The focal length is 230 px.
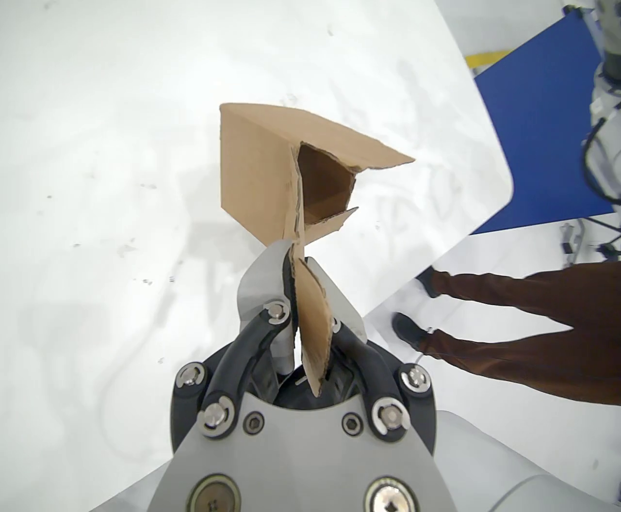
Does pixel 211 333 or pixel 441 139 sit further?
pixel 441 139

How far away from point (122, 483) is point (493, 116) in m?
1.31

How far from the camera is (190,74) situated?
0.24 meters

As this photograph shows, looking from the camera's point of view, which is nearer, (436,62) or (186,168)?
(186,168)

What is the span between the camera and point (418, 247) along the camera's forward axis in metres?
0.34

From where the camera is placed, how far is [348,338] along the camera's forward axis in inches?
3.32

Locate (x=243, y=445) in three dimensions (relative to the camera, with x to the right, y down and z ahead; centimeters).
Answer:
(-1.4, 4.5, 5.5)

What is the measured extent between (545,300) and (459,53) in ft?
2.47

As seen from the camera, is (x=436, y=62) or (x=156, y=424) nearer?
(x=156, y=424)

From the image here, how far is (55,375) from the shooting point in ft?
0.60

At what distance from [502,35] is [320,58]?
2.86 meters

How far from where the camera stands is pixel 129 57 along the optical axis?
0.22m

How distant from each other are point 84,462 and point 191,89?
14.86 inches

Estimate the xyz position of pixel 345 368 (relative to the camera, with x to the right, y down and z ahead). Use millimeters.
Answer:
(15, 38, 80)

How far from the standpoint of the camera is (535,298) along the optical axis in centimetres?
71.5

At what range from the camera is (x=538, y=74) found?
64.3 centimetres

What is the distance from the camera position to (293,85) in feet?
0.93

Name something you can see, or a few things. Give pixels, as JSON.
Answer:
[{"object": "carton", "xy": [254, 170]}]
